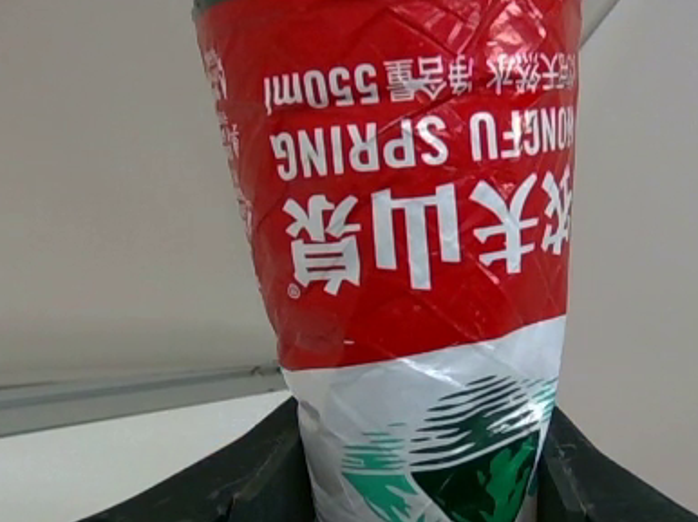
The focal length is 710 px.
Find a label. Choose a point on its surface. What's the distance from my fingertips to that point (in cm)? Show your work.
Where the fingertips would meet: at (428, 409), depth ≈ 14.9 cm
Label: at (395, 83), depth ≈ 8.7 cm
Forward = object depth − fingertip depth = 8.7 − 14.9 = -6.2 cm
Right of the fingertips ≈ -0.2 cm
Down from the fingertips ≈ -4.7 cm
Straight-line distance = √(forward² + right² + down²) = √((-6.2)² + (-0.2)² + (-4.7)²) = 7.8 cm
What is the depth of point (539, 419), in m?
0.110
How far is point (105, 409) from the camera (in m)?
0.572
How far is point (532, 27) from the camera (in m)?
0.091
